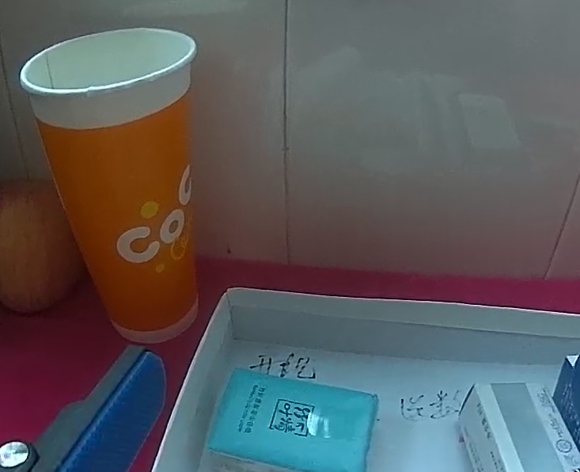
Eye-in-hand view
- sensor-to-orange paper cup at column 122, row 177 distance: 21 cm.
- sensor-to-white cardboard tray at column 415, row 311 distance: 26 cm.
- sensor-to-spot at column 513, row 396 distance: 22 cm.
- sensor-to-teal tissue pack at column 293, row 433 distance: 21 cm.
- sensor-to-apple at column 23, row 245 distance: 26 cm.
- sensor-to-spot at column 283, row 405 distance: 22 cm.
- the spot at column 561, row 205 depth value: 30 cm.
